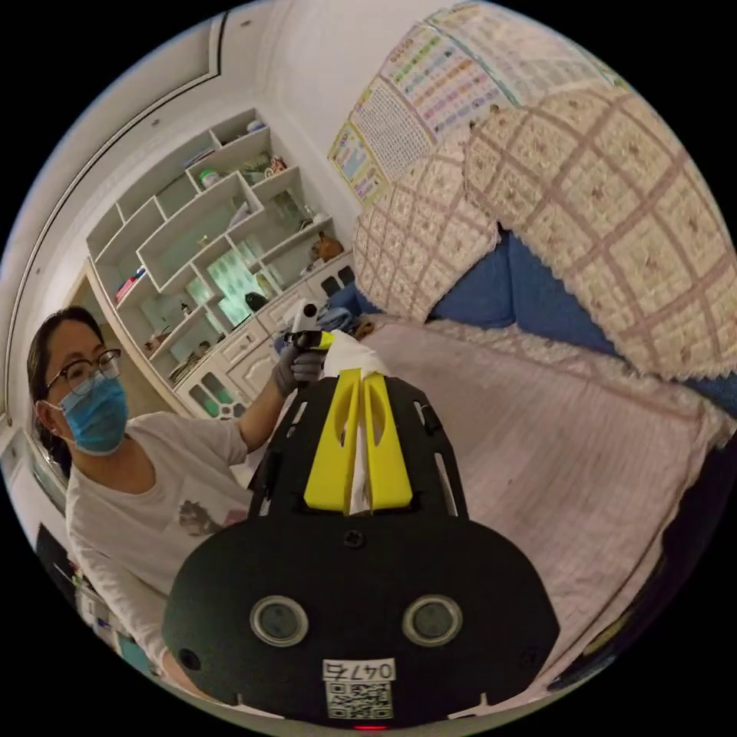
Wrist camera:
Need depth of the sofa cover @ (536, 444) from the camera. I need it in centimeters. It's roughly 31.6 centimeters from the lens.
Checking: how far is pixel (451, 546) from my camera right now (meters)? Its depth is about 0.042 meters.
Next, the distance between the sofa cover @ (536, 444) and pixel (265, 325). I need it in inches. The distance is about 73.4 inches.
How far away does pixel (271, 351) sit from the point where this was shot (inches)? Somewhere near 68.8 inches.
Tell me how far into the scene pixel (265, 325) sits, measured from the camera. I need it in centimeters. It's about 164.9 centimeters away.
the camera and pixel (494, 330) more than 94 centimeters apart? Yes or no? No
